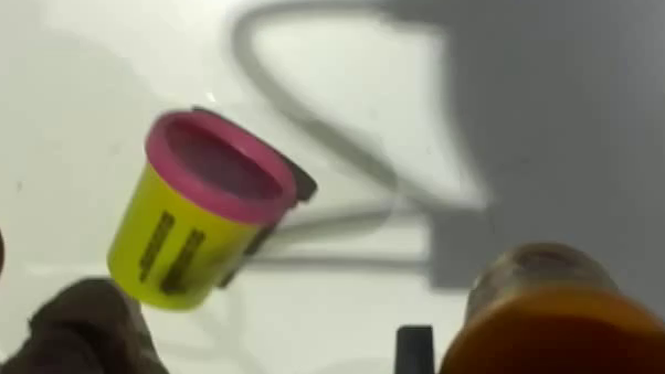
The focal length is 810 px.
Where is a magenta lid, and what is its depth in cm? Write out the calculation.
Location: (208, 157)
Opposite edges: (155, 124), (285, 210)
Apparent span = √((285 - 155)² + (210 - 124)²) = 156 px
Real span ≈ 4.9 cm
Distance from the camera = focal length × real span / apparent span = 810 × 4.9 / 156 = 25.4 cm
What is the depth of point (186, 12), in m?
0.274
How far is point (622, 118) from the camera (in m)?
0.286
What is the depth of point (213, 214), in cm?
25.2
